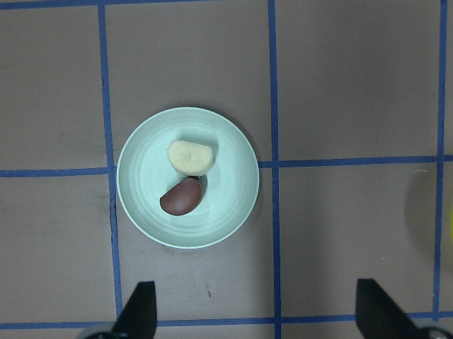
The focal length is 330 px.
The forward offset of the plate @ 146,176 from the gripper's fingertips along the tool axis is 32.5 cm.
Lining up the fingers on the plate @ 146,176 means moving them 13.3 cm to the left and 1.5 cm up.
